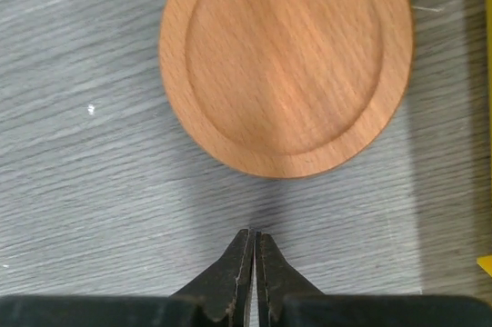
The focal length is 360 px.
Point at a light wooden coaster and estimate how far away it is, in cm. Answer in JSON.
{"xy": [286, 74], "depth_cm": 12.9}
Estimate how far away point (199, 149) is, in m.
0.145
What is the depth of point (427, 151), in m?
0.137
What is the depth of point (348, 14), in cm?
12.1
